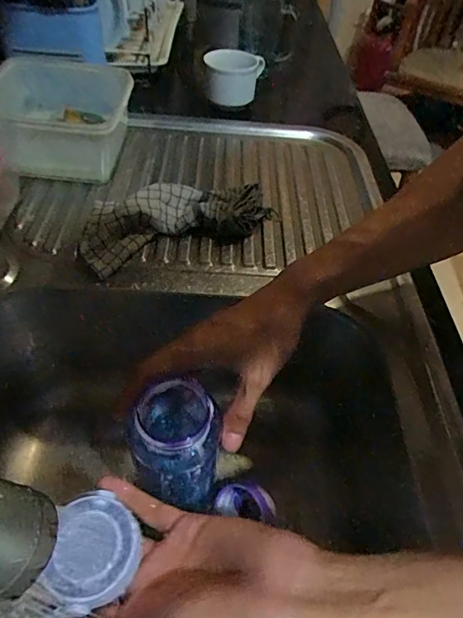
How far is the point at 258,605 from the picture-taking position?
21.6cm

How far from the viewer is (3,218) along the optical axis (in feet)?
1.58

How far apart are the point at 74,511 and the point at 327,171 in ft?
1.68

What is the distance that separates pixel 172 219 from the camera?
49.4cm

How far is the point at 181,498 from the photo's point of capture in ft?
1.57

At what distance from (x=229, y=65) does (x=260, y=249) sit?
34.7 centimetres

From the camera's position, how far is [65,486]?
505 millimetres

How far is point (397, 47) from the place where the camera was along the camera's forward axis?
188.3 centimetres

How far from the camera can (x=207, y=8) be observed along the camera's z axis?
38.32 inches

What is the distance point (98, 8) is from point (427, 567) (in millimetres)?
739

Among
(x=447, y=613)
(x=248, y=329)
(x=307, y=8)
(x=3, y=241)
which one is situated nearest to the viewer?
(x=447, y=613)

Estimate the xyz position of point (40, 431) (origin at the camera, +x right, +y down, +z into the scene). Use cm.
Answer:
(-22.5, 14.4, 51.2)

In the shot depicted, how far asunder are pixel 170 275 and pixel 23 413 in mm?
239

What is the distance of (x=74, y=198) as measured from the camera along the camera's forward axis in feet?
1.71

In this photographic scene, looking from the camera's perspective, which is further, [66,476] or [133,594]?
[66,476]

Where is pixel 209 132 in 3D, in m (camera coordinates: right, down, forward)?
(-0.034, -0.268, 0.660)

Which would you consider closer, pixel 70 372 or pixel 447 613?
pixel 447 613

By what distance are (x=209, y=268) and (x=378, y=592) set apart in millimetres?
328

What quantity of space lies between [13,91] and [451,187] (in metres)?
0.52

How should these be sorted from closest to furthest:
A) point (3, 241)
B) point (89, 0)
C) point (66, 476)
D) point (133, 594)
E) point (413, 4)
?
point (133, 594)
point (3, 241)
point (66, 476)
point (89, 0)
point (413, 4)

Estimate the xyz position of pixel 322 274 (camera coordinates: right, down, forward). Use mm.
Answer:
(76, -29, 366)

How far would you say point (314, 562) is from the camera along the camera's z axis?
0.23 meters
